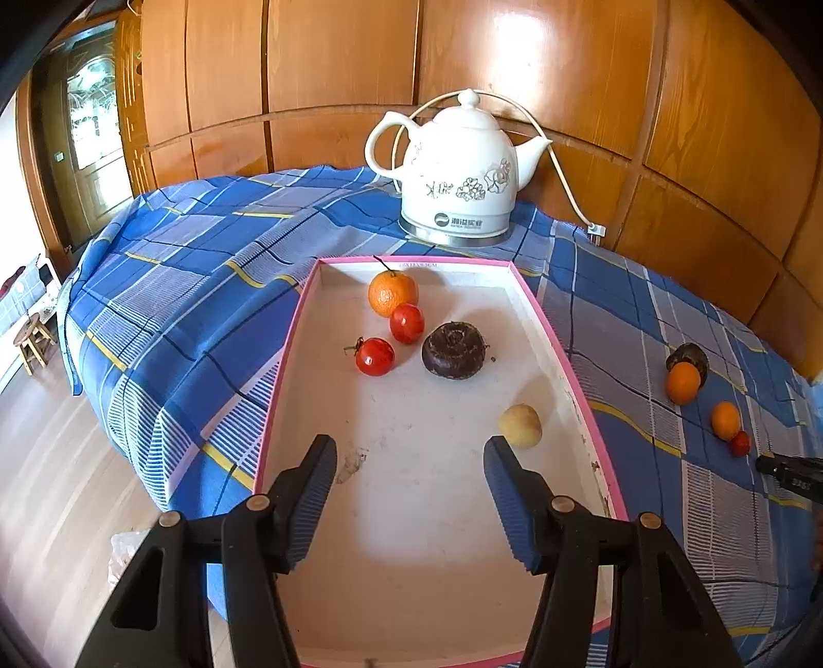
Prompt: To pick up the dark brown fruit near (452, 353), how wide is it across?
Response: It measures about 0.042 m.

Prompt: the small red tomato near (407, 323), width
Response: Approximately 0.025 m.

Prompt: For the log: distance between the blue checked cloth near (186, 286) and the dark brown fruit near (452, 353)?
Response: Somewhere around 0.316 m.

Prompt: What's the length of the vector from the small red tomato near (407, 323) to the large orange near (392, 288)?
Response: ~0.035 m

